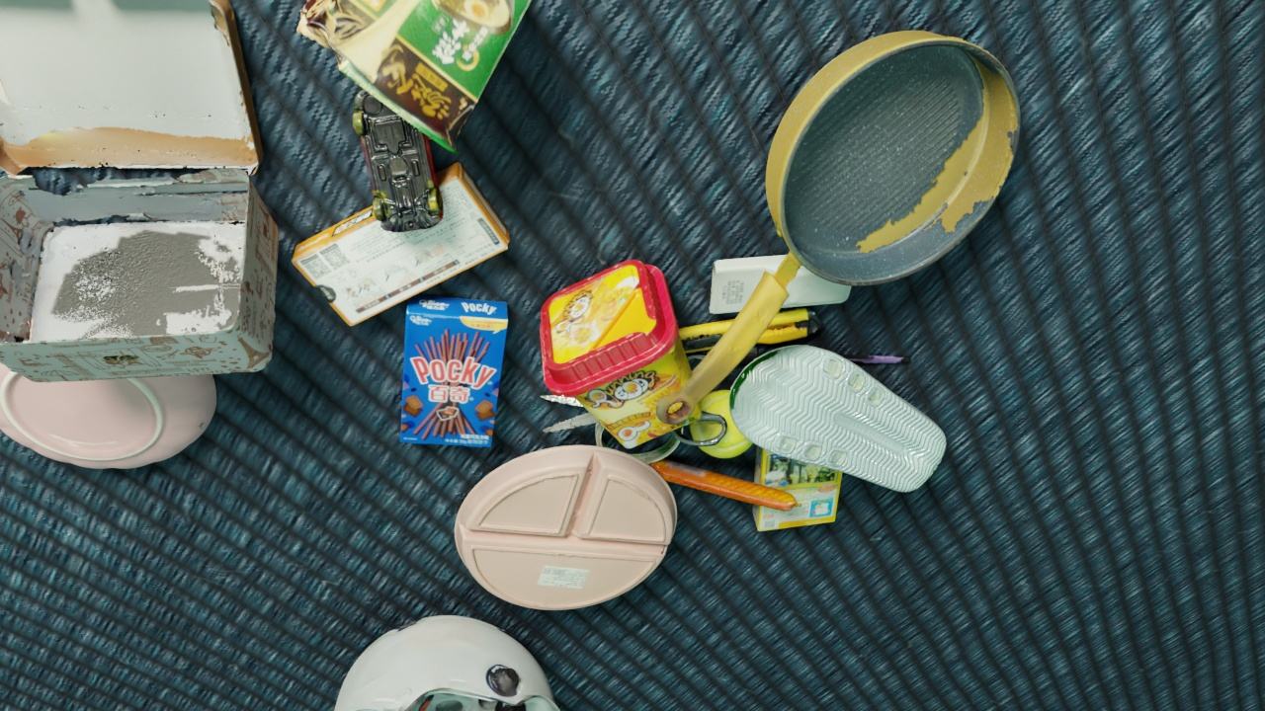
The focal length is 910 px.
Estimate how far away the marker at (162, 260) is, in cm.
69.9
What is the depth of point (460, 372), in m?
0.793
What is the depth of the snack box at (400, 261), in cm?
71.3
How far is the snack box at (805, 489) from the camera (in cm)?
94.8
